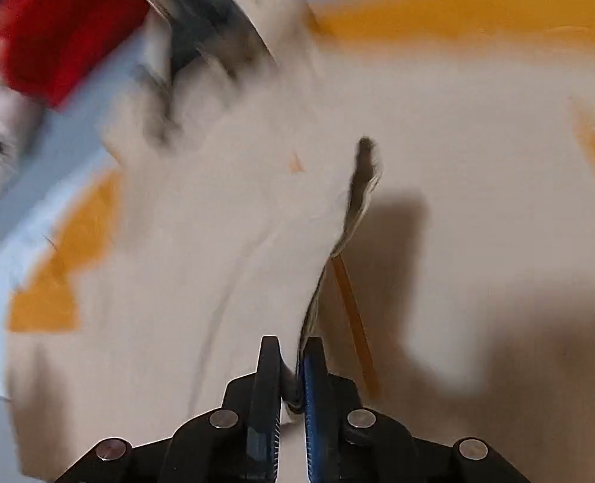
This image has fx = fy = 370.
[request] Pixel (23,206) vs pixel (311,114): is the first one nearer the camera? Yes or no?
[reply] no
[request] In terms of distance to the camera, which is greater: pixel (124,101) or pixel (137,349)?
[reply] pixel (124,101)
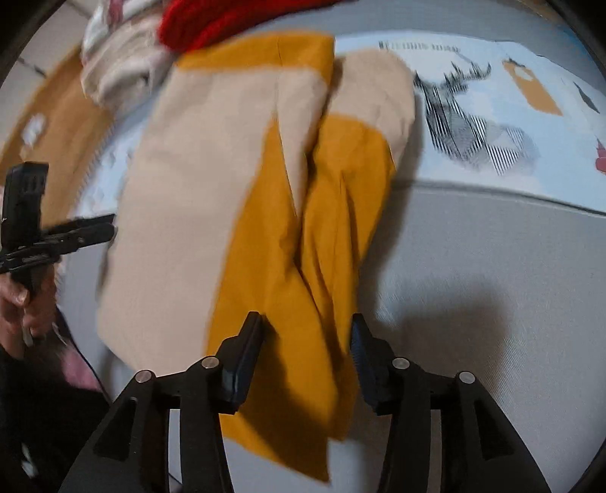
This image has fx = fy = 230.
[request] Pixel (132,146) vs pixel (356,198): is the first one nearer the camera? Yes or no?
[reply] no
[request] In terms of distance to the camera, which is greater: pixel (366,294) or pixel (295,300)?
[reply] pixel (366,294)
